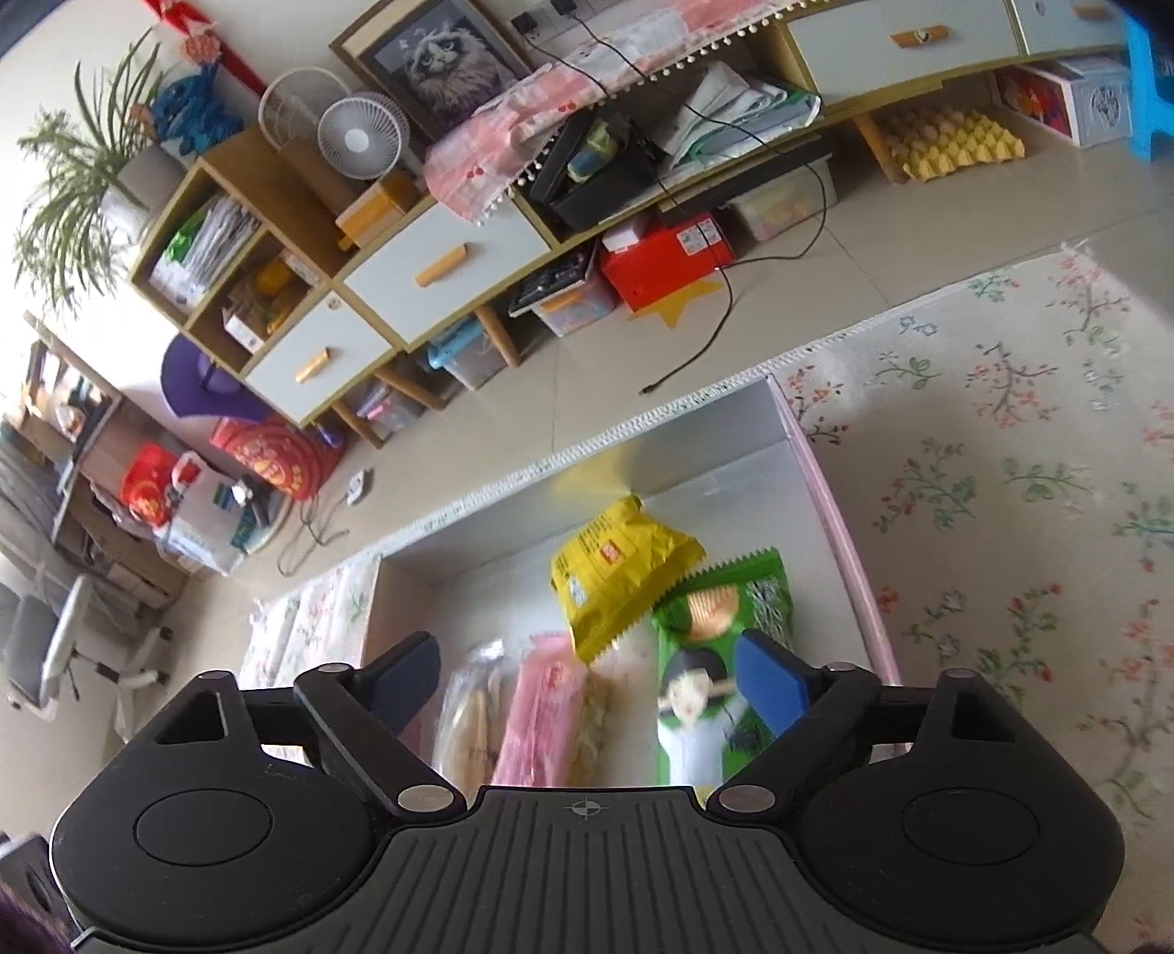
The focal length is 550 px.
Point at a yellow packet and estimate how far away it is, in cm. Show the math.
Position in the image: (609, 577)
Endpoints: (566, 617), (663, 525)
Apparent span = sqrt((663 - 566)**2 + (617 - 525)**2) = 134 px
Physical span ~ 5.4 cm
Distance = focal length * physical span / apparent span = 550 * 5.4 / 134 = 22.2 cm
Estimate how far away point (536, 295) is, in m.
0.975
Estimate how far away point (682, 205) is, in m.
0.829
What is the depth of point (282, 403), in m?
1.138
